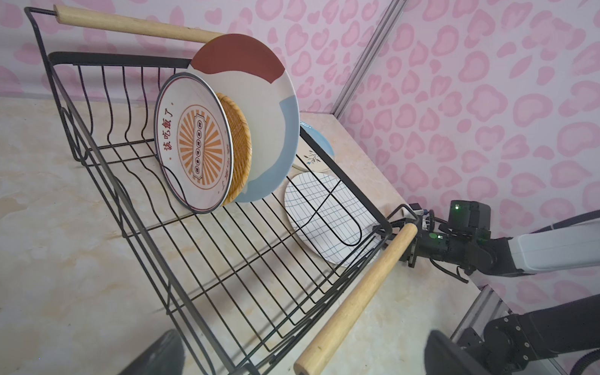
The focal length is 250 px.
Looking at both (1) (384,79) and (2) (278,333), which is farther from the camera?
(1) (384,79)

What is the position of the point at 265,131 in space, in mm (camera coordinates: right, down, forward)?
(-57, -84, 416)

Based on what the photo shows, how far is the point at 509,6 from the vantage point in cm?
62.7

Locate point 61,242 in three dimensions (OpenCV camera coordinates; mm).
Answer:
(-313, 68, 331)

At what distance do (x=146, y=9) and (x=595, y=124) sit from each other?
3.086ft

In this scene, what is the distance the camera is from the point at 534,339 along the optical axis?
1.206 feet

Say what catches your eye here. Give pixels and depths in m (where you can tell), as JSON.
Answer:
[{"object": "sunburst plate", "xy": [196, 141], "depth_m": 0.413}, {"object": "black wire dish rack", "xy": [360, 291]}, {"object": "colour-blocked plate", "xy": [262, 90], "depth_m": 0.403}]

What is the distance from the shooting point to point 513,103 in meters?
0.638

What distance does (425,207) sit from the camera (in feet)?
2.694

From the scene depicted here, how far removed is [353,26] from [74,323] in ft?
2.901

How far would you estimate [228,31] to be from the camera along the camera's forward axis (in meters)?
0.599

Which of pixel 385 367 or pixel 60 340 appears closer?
pixel 60 340

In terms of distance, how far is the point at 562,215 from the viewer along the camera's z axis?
0.592 metres

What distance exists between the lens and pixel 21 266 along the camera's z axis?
0.976 feet

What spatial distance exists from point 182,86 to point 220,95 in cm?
5.5

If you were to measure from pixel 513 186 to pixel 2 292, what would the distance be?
3.170ft

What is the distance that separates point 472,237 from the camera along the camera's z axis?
48.7cm

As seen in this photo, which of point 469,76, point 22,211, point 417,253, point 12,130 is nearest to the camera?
point 22,211
